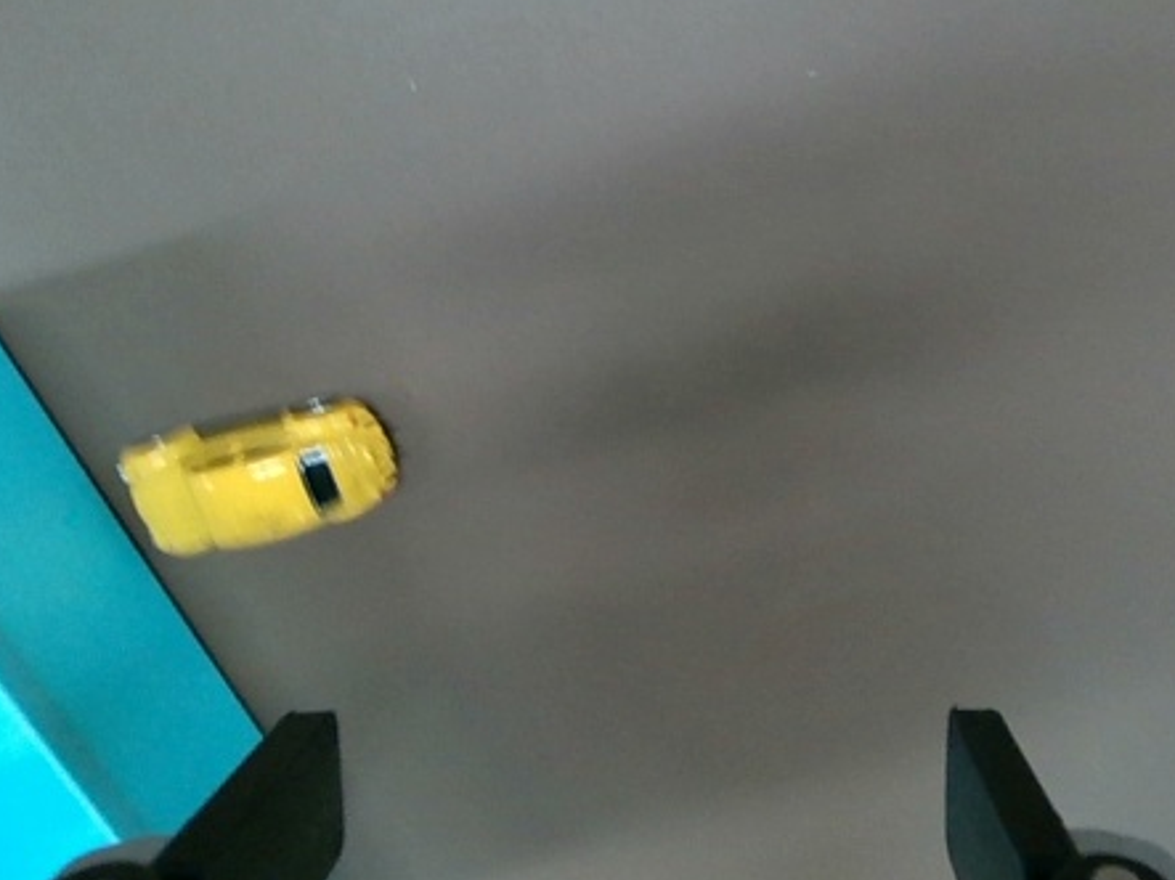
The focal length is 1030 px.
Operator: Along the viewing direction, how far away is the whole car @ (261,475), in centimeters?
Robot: 39.3 centimeters.
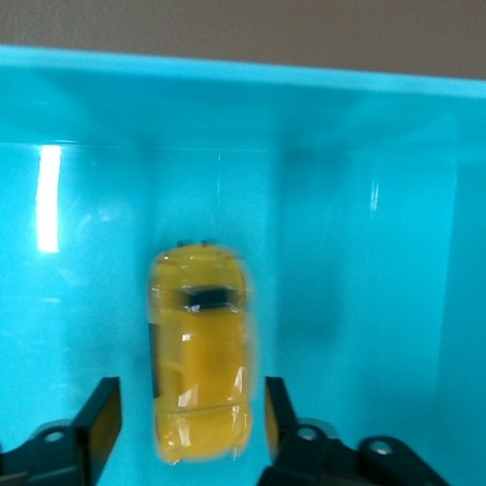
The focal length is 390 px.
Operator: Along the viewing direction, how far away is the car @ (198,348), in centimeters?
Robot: 16.0 centimeters.
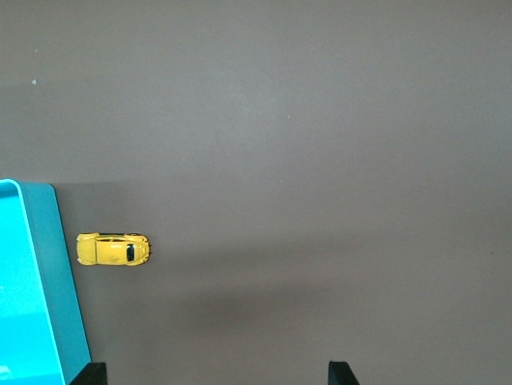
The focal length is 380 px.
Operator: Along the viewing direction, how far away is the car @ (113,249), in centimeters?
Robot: 53.7 centimeters.
